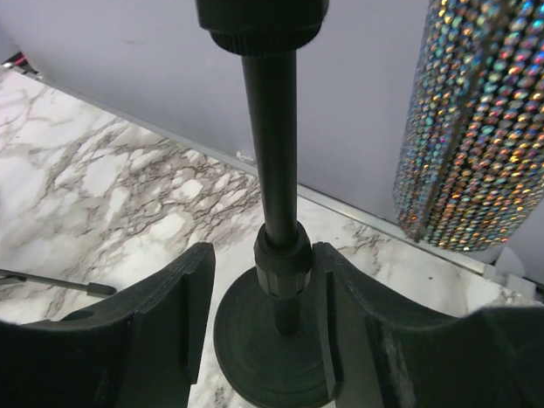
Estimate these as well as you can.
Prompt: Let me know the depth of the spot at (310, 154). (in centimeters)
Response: ~32.9 centimeters

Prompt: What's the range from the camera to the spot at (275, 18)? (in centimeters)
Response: ~6.8 centimeters

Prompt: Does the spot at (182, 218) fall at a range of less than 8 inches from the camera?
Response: no

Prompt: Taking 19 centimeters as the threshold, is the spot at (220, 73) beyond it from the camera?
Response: yes

